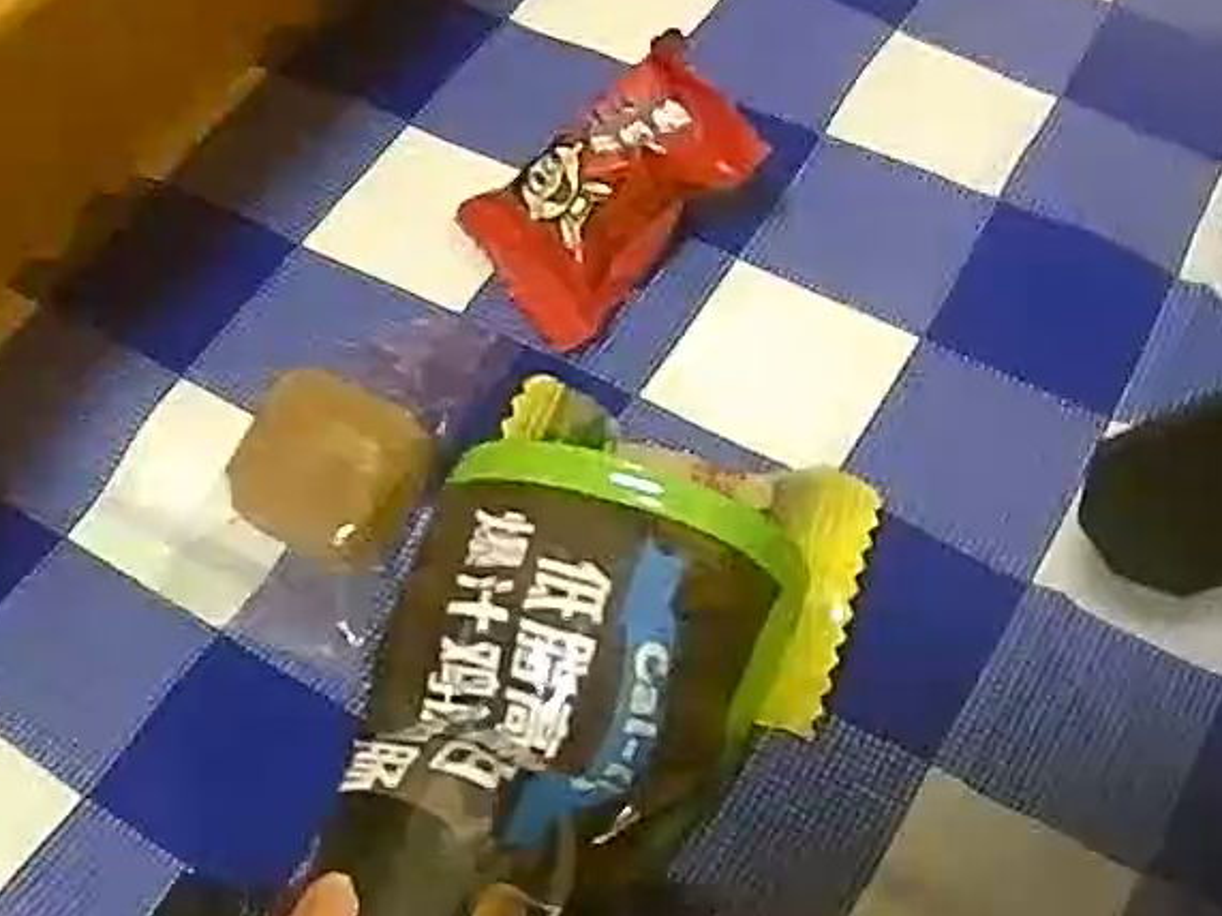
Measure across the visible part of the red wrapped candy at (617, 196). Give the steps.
Actual size ≈ 4.0 cm
Edges: (505, 294), (728, 101)
Apparent size = √((728 - 505)² + (294 - 101)²) = 295 px
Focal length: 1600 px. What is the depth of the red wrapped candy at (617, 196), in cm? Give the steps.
Depth = focal length × actual size / apparent size = 1600 × 4.0 / 295 = 21.7 cm
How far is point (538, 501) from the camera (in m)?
0.17
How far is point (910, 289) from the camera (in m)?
0.21
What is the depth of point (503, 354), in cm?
21.2
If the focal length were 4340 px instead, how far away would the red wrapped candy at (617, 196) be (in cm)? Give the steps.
Depth = focal length × actual size / apparent size = 4340 × 4.0 / 295 = 58.8 cm
